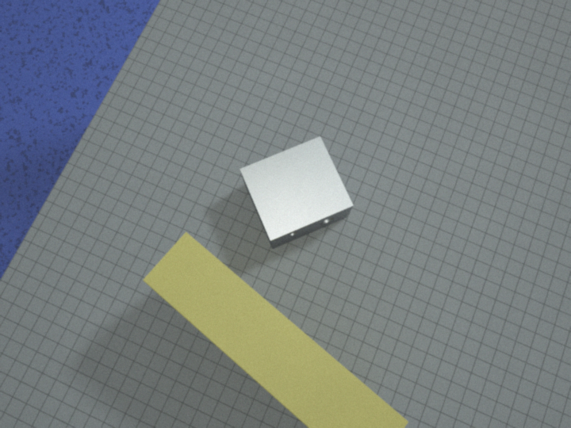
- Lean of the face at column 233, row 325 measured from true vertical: 90 deg
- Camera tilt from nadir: 13 deg
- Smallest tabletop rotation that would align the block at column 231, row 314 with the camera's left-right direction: 40 deg
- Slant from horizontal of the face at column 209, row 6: 0 deg
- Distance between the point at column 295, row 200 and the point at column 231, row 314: 11.1 cm
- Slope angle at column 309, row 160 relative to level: 0 deg
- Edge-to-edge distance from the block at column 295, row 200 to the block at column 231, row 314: 3.7 cm
